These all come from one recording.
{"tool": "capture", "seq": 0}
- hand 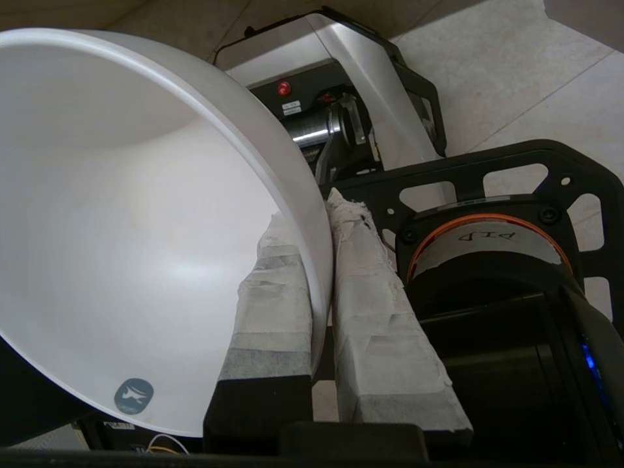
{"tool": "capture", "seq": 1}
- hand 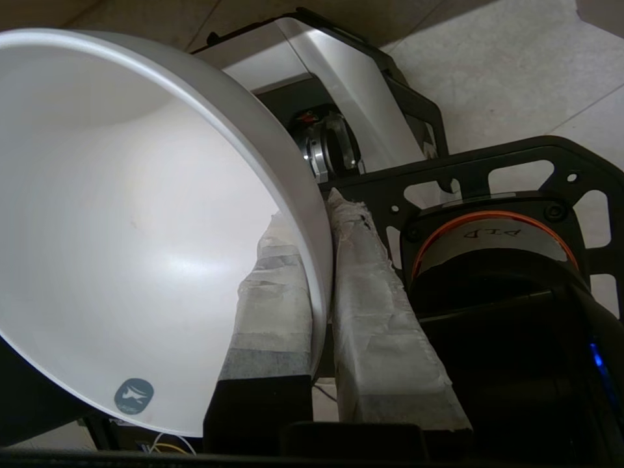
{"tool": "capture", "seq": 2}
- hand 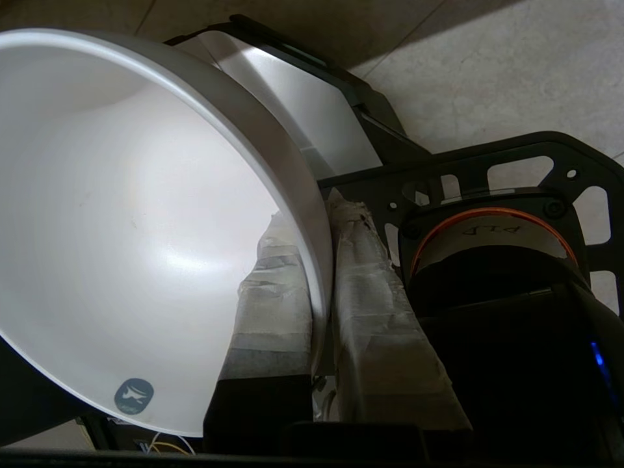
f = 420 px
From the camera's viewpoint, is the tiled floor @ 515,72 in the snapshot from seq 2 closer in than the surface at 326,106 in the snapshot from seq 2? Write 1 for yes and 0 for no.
0
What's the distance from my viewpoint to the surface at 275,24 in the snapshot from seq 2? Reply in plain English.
64.0 cm from the camera.
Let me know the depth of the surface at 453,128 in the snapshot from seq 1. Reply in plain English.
Looks like 90.1 cm.
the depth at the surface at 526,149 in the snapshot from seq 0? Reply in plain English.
Looks like 26.8 cm.
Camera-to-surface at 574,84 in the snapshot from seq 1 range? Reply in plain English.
I'd say 80.8 cm.
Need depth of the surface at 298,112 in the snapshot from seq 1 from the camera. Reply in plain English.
Close to 71.9 cm.
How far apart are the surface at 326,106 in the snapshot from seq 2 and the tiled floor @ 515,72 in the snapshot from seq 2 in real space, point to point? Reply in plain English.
~31.6 cm
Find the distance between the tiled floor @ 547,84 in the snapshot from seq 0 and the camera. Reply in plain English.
It's about 99.2 cm away.
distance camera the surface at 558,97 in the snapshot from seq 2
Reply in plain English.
About 60.6 cm.
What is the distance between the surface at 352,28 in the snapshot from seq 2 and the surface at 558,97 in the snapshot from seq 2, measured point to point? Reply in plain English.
Around 30.7 cm.
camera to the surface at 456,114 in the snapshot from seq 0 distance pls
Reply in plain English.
It's 106.9 cm away.
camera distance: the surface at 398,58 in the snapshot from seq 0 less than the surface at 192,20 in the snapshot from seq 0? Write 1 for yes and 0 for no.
1
